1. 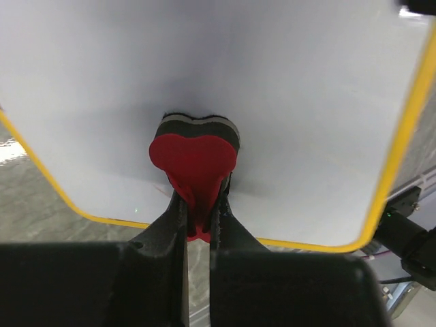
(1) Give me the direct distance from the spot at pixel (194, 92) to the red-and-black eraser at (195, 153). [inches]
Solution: 1.1 in
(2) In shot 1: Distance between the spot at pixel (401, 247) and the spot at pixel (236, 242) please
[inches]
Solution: Looks like 18.3 in.
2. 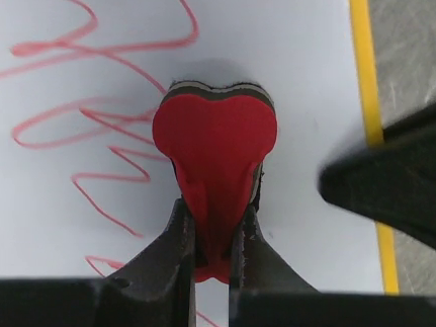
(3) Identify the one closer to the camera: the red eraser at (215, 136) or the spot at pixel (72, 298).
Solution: Closer: the spot at pixel (72, 298)
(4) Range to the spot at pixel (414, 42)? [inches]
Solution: Roughly 13.6 in.
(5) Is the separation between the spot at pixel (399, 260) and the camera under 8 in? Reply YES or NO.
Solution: NO
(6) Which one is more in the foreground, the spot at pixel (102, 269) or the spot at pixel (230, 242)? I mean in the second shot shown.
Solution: The spot at pixel (230, 242) is nearer the lens.
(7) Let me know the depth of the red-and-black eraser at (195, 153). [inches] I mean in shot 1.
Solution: About 4.4 in from the camera.
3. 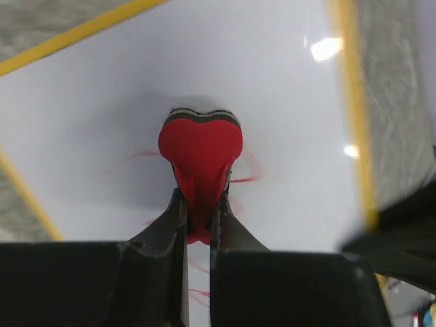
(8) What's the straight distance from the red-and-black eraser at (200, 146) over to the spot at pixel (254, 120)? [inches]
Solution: It's about 1.3 in.
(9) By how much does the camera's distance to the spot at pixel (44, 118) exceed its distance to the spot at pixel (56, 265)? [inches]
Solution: That's about 4.2 in.
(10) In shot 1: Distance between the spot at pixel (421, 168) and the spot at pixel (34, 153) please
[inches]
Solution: The distance is about 22.7 in.
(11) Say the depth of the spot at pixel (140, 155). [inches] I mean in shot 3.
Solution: Close to 5.9 in.
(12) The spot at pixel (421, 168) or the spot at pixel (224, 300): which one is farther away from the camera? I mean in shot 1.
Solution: Looks like the spot at pixel (421, 168).
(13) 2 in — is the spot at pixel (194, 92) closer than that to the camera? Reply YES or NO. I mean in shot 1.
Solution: NO
